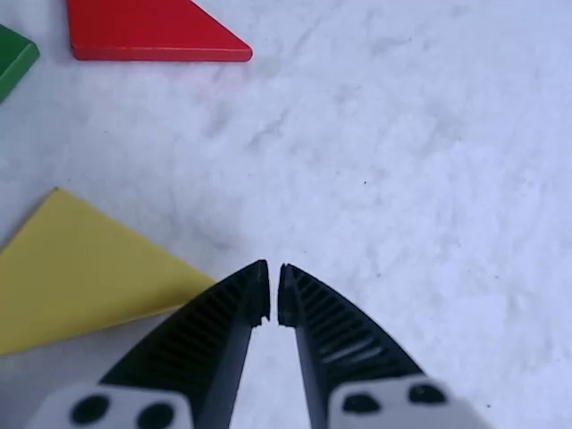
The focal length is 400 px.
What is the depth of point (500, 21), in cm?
22.8
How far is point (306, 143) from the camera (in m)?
0.17
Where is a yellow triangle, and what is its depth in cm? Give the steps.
Position in the image: (81, 267)
Opposite edges: (74, 195), (109, 326)
Span in pixels = sqrt((109 - 74)^2 + (326 - 195)^2) = 136 px
Actual span: about 4.5 cm
Depth = focal length * actual span / span in pixels = 400 * 4.5 / 136 = 13.2 cm
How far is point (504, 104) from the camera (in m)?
0.21
